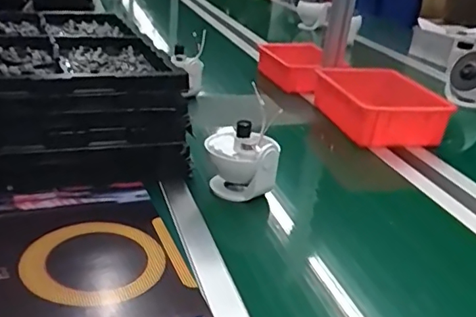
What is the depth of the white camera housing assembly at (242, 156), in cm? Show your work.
Endpoints: (242, 120), (242, 202)
Physical size ≈ 13.5 cm
Size in the image = 202 − 120 = 82 px
Focal length ≈ 520 px
Distance = focal length × physical size / size in the image = 520 × 13.5 / 82 = 85.6 cm
